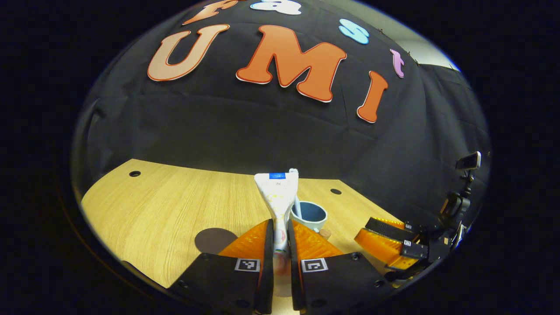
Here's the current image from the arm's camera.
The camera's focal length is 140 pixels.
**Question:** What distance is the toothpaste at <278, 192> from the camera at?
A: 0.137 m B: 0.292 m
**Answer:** A

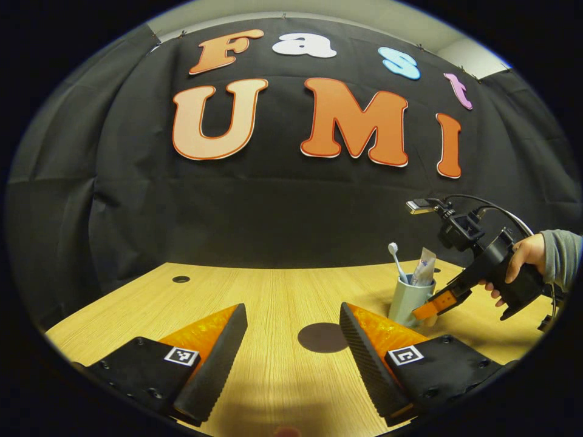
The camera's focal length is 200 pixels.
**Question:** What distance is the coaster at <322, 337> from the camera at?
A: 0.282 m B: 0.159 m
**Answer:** A

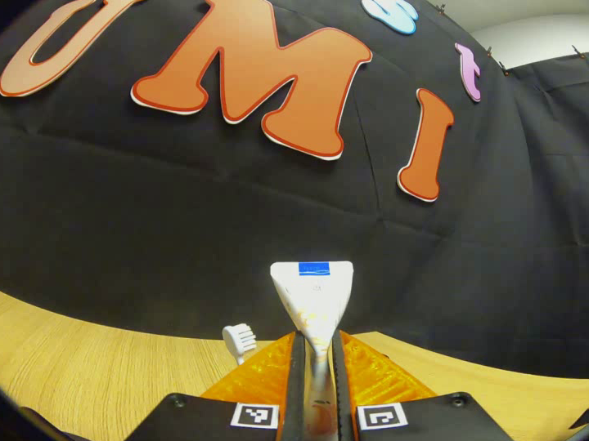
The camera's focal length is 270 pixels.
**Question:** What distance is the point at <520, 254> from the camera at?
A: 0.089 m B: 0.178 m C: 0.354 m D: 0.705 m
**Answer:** D

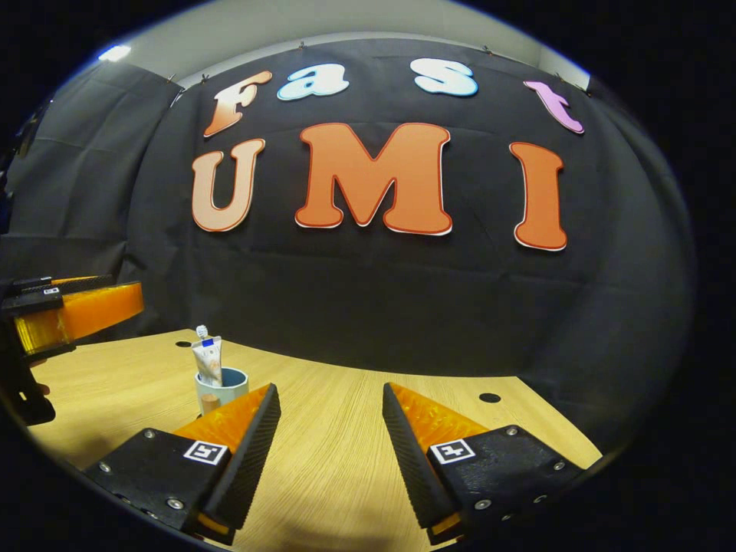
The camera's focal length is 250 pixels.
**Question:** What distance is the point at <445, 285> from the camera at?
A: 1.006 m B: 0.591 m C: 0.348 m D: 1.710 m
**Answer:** B

